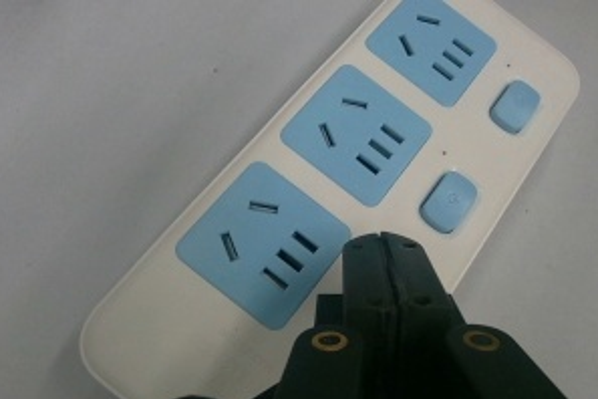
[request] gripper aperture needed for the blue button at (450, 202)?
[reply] 1.2 centimetres
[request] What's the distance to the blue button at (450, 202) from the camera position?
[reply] 12.6 centimetres
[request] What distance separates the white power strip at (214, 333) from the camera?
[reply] 10.9 centimetres
